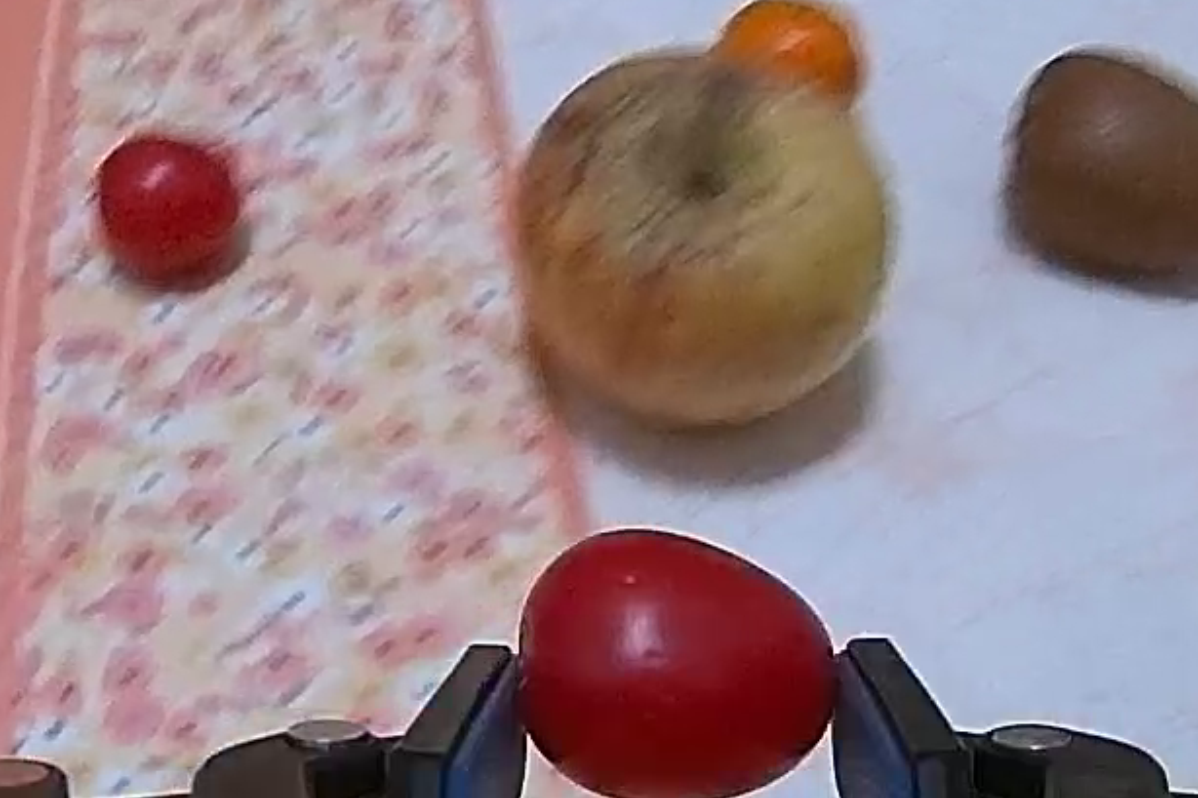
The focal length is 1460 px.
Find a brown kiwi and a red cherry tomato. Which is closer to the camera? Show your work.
Brown kiwi: at (1126, 176), depth: about 31.7 cm
Red cherry tomato: at (681, 678), depth: about 13.9 cm
Compare the depths: 13.9 < 31.7
Closer: red cherry tomato
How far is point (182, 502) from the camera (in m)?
0.265
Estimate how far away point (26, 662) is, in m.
0.237
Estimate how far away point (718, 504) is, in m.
0.281
